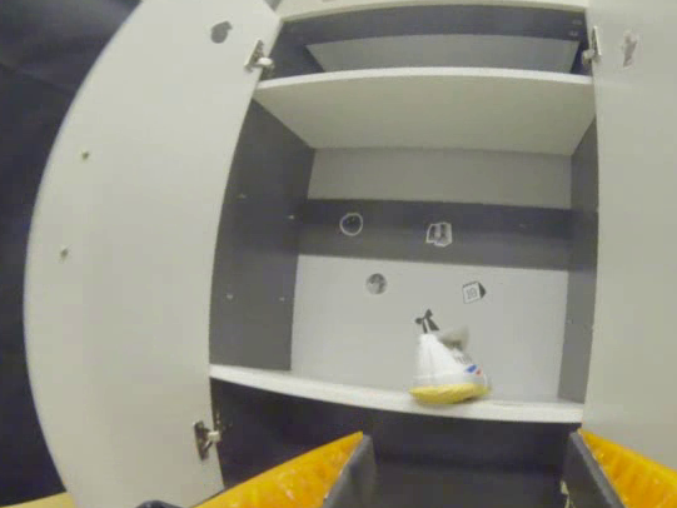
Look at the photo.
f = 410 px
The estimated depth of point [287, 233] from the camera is 72.4 centimetres.
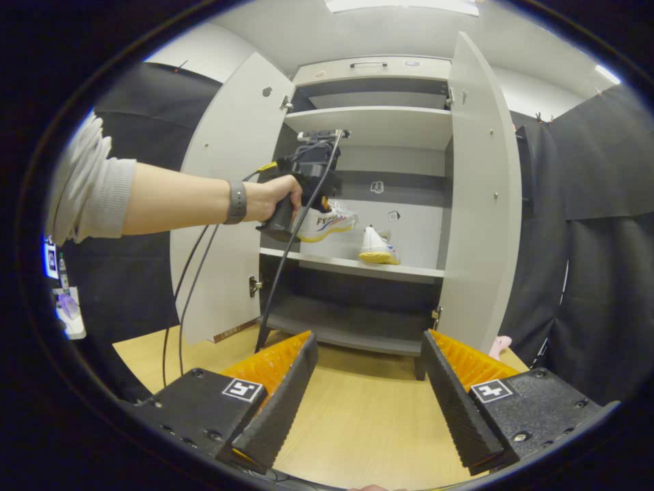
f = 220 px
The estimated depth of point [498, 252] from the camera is 17.5 centimetres.
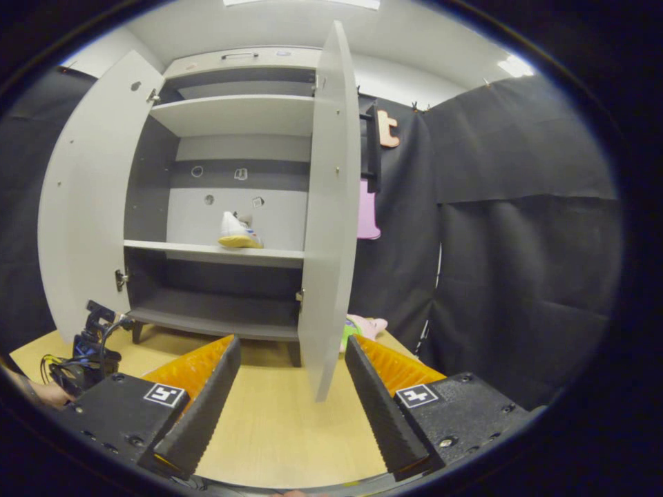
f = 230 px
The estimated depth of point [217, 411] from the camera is 6.8 centimetres.
